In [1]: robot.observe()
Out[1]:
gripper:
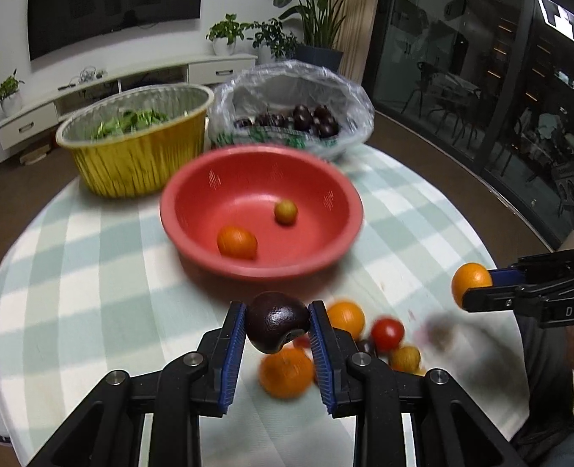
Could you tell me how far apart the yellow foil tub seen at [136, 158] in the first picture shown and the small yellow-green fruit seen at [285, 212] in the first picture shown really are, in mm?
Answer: 190 millimetres
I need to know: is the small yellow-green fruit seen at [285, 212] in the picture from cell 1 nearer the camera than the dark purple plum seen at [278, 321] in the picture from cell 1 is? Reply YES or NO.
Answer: NO
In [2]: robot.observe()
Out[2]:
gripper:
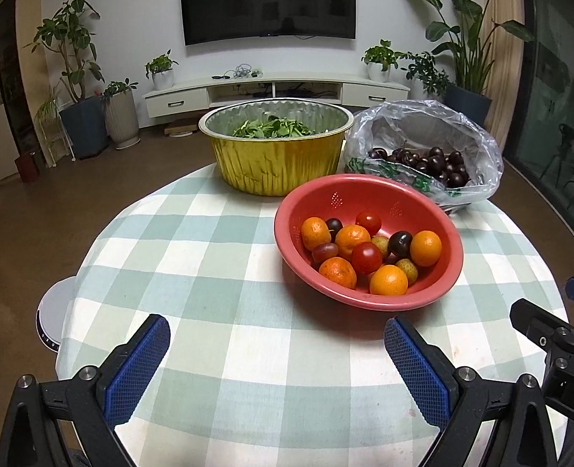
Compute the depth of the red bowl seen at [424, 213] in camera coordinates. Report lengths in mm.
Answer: 281 millimetres
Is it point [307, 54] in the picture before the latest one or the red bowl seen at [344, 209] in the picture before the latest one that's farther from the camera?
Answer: point [307, 54] in the picture before the latest one
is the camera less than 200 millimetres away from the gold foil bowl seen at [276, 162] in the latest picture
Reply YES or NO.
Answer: NO
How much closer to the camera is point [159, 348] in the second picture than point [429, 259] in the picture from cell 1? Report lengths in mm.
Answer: 206 millimetres
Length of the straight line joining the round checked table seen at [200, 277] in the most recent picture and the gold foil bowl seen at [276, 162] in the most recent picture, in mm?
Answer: 175 millimetres
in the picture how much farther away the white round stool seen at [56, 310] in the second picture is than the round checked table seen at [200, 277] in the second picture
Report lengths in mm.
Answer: 111 millimetres
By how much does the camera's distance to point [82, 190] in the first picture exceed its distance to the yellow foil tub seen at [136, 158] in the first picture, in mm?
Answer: 43 millimetres
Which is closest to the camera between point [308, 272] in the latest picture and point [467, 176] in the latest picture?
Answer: point [308, 272] in the latest picture
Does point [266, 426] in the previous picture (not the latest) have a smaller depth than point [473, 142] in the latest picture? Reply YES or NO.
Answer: YES
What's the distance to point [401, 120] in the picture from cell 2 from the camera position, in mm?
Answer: 384 millimetres
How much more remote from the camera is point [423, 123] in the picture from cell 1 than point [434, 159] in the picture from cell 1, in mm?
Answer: 503 millimetres
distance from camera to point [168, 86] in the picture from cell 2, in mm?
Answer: 1696 millimetres
